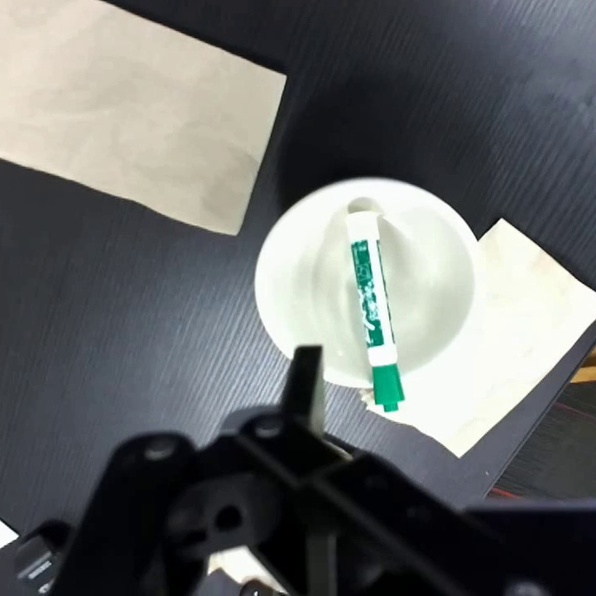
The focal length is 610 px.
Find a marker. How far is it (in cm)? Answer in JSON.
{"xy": [374, 302], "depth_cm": 36.9}
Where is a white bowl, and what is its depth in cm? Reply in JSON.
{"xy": [429, 286], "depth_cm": 39.0}
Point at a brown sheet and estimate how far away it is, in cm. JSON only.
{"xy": [541, 314], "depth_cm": 42.1}
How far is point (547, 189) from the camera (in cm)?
37.9
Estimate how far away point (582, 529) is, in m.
0.09
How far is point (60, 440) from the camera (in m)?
0.46
